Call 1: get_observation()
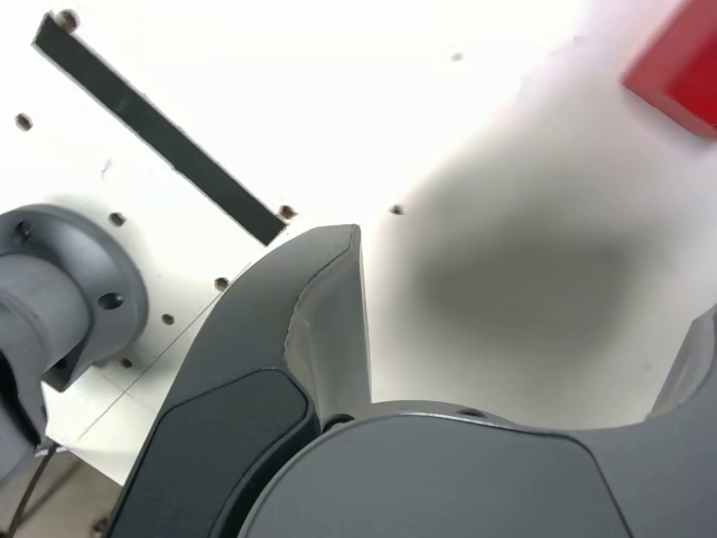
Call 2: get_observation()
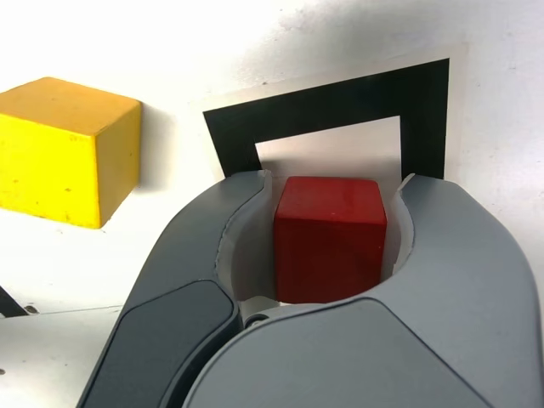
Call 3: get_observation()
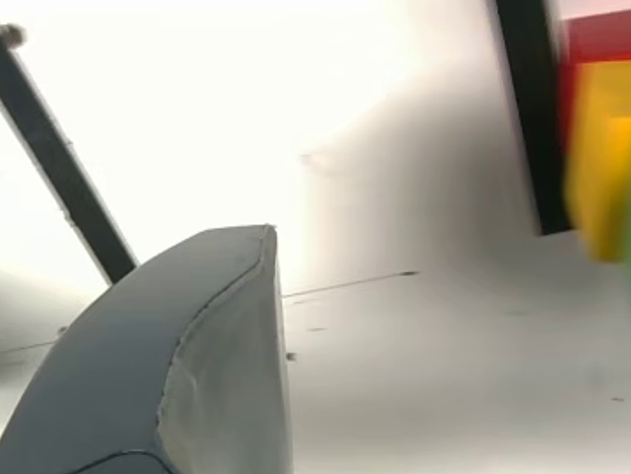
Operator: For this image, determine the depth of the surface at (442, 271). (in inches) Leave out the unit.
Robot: 11.3
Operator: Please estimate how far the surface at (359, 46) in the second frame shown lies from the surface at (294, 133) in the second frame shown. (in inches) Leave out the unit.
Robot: 1.6
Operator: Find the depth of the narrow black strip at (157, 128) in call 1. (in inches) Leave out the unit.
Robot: 8.8
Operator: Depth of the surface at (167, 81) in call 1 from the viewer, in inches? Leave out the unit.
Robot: 8.3
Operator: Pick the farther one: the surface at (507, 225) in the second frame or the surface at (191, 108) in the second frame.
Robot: surface at (507, 225) in the second frame
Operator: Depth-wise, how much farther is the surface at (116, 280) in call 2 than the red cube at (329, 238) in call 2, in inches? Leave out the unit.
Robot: 3.4
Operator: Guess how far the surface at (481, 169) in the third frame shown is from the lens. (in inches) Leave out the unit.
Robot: 10.3
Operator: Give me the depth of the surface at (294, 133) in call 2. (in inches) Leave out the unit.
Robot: 5.6
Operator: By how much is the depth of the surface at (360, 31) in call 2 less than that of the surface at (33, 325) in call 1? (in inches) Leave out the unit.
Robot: 4.1
